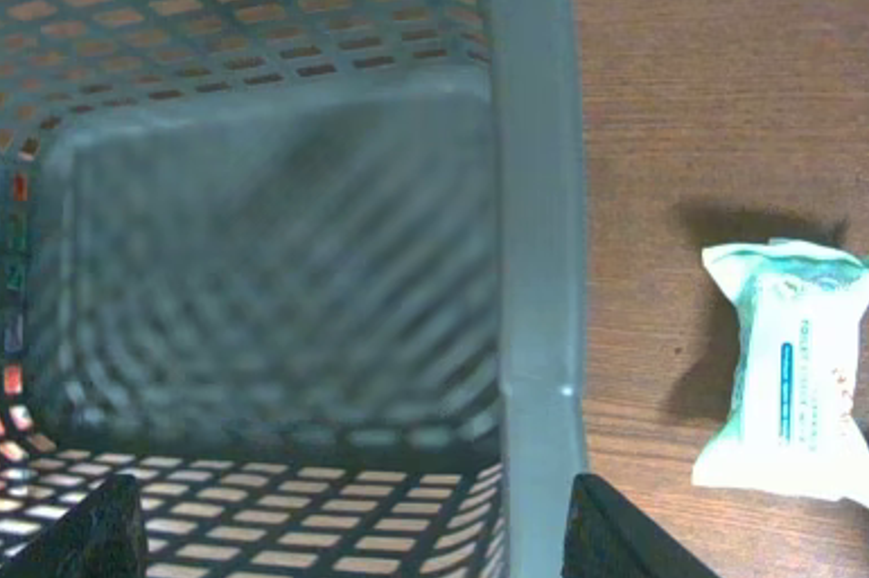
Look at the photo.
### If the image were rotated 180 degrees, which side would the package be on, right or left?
left

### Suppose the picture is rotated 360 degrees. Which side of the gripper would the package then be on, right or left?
right

